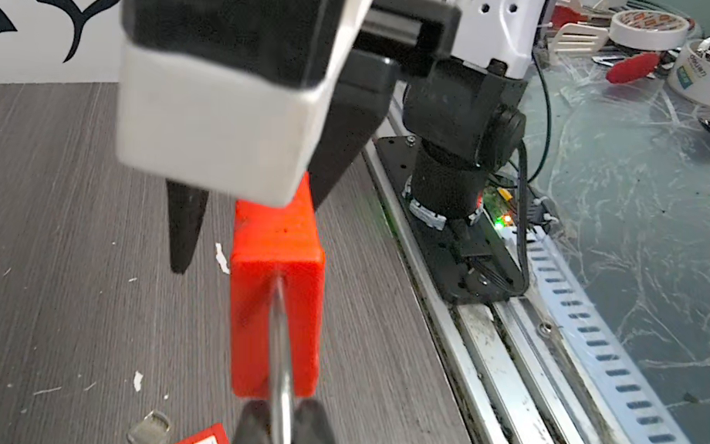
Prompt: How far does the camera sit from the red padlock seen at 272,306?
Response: 108 mm

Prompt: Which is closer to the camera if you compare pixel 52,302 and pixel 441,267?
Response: pixel 52,302

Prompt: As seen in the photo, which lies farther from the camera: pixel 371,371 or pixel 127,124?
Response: pixel 371,371

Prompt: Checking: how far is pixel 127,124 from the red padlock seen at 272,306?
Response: 48 mm

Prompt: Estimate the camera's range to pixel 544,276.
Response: 468 mm

